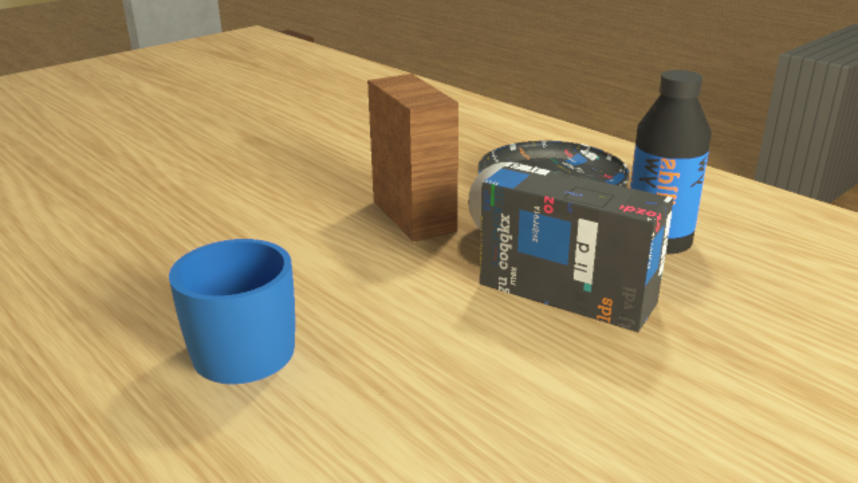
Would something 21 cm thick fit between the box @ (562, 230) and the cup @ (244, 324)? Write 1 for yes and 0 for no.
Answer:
0
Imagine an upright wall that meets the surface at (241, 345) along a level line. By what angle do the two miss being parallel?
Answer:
4 degrees
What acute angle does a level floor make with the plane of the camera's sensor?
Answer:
61 degrees
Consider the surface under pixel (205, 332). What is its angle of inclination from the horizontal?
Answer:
87 degrees
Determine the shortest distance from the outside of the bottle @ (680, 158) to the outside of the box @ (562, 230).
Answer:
7 cm
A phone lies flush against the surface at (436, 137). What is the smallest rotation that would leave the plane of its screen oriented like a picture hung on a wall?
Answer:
0 degrees
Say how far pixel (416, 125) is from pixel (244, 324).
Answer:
22 cm
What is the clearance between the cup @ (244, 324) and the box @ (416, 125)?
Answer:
15 cm
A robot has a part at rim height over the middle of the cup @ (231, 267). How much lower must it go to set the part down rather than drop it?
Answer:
6 cm
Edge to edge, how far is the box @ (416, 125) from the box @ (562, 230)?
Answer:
6 cm
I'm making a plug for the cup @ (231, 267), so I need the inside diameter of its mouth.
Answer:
7 cm
